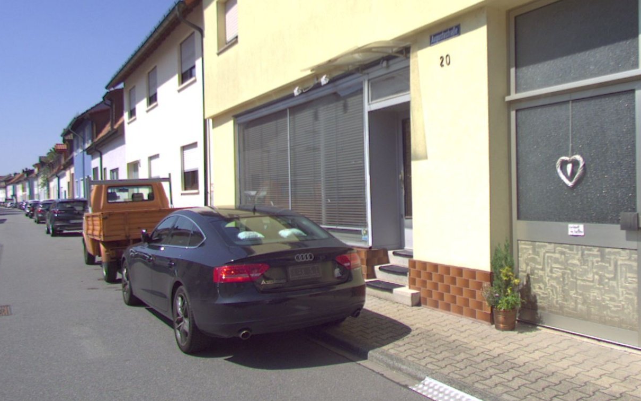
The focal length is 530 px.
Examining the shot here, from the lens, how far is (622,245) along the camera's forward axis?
4.54 metres

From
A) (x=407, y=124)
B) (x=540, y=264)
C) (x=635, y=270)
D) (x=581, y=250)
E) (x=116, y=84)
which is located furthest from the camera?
(x=116, y=84)

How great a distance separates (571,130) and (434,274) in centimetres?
221

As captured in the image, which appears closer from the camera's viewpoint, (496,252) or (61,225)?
(496,252)

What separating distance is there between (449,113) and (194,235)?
311 centimetres

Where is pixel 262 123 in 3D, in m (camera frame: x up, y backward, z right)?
(1.58, -11.22, -1.21)

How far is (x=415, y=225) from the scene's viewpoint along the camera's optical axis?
24.8 feet

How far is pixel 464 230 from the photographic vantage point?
230 inches

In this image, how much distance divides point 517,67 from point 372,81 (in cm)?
240

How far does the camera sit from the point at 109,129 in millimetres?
27496

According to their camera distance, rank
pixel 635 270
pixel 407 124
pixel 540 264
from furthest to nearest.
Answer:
pixel 407 124 → pixel 540 264 → pixel 635 270

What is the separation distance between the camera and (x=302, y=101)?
9.24 m

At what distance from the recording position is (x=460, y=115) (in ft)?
19.1

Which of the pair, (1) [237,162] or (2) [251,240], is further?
(1) [237,162]

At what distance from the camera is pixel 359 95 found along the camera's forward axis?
786 centimetres

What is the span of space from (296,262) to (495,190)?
89.6 inches

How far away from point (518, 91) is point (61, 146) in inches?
2246

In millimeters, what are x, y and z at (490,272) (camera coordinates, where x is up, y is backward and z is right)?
(-738, -5482, 1793)

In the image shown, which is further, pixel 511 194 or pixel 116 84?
pixel 116 84

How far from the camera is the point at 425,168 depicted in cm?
637

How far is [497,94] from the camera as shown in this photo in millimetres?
5534

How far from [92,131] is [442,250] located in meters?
29.8

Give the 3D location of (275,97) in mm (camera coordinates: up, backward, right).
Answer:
(1882, -10013, -831)
